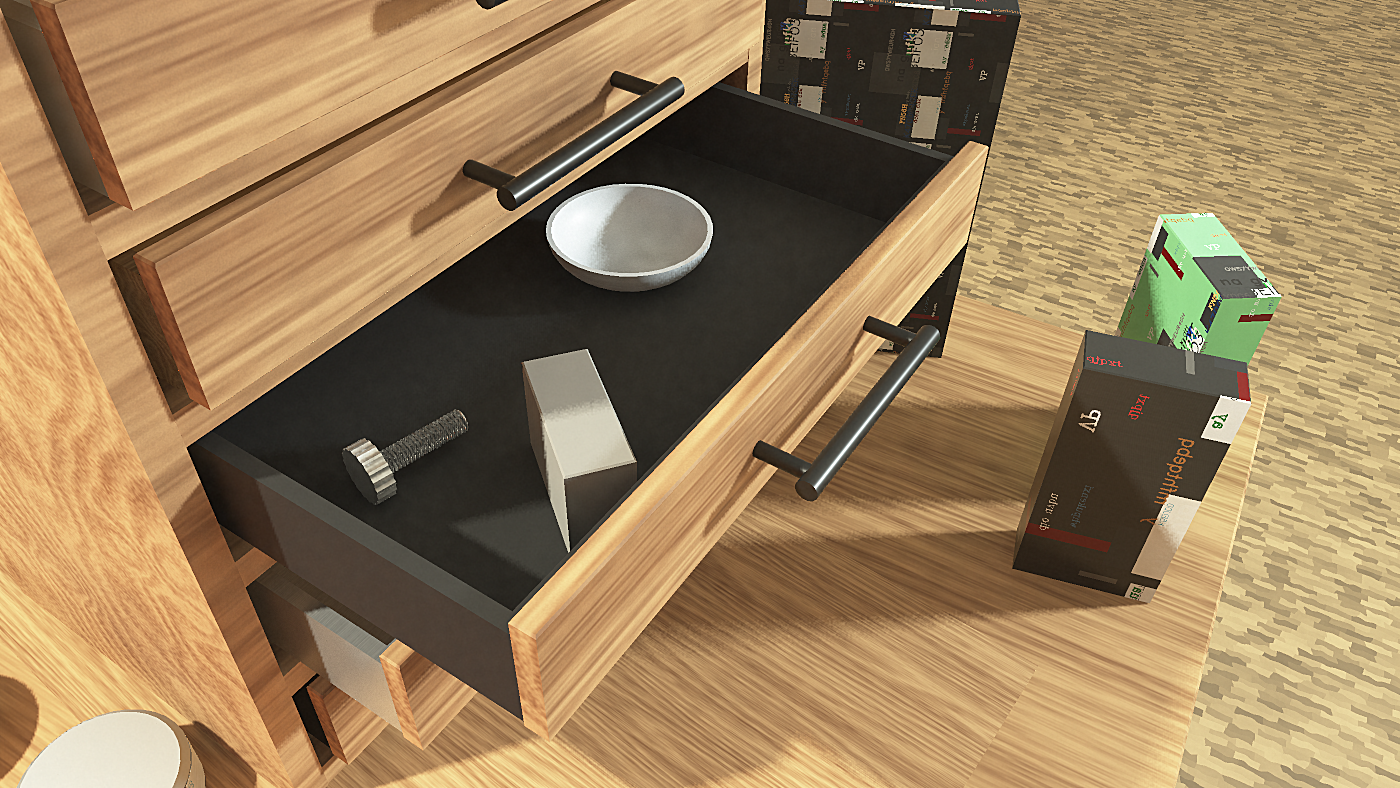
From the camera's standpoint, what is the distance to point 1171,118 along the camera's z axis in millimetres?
2870

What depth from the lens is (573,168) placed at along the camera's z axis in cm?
47.0

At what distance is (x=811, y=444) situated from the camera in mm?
786

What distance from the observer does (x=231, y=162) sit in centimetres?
37.4

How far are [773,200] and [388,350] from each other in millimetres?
260

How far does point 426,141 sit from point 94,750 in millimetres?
374

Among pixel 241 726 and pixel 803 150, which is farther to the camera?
pixel 803 150

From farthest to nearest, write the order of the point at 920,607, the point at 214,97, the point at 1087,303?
the point at 1087,303 > the point at 920,607 > the point at 214,97

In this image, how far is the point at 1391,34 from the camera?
130.92 inches

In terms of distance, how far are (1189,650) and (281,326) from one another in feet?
1.839

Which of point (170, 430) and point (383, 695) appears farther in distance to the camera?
point (383, 695)

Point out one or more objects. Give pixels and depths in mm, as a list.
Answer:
- box (1128,463): 618 mm
- bowl (629,236): 631 mm

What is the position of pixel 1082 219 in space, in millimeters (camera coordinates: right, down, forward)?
(895, -408, 2484)

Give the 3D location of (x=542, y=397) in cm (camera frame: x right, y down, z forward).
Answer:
(-6.7, 0.2, 45.3)

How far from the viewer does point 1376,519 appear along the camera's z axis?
5.928 ft

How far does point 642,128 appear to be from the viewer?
59.4 cm

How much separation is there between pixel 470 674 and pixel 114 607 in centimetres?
26.0

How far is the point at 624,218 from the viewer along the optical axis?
2.085 feet
